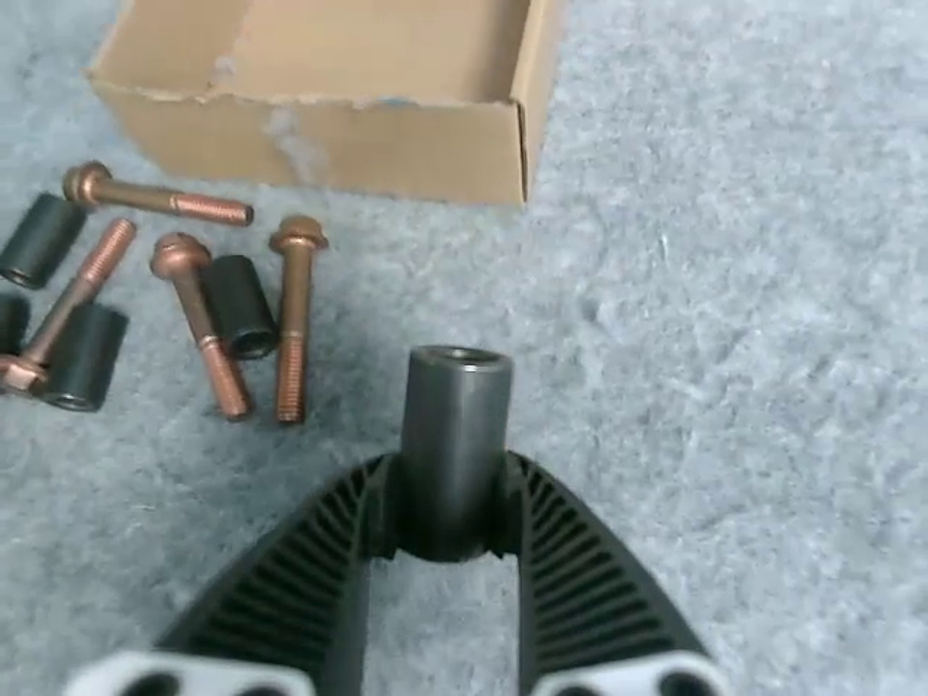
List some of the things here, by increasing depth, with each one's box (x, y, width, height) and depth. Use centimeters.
- copper bolt: [0, 218, 136, 178]; 22.0 cm
- copper bolt: [270, 216, 58, 207]; 23.5 cm
- copper bolt: [151, 233, 100, 187]; 23.6 cm
- copper bolt: [62, 161, 192, 65]; 25.5 cm
- cardboard box: [87, 0, 477, 204]; 28.8 cm

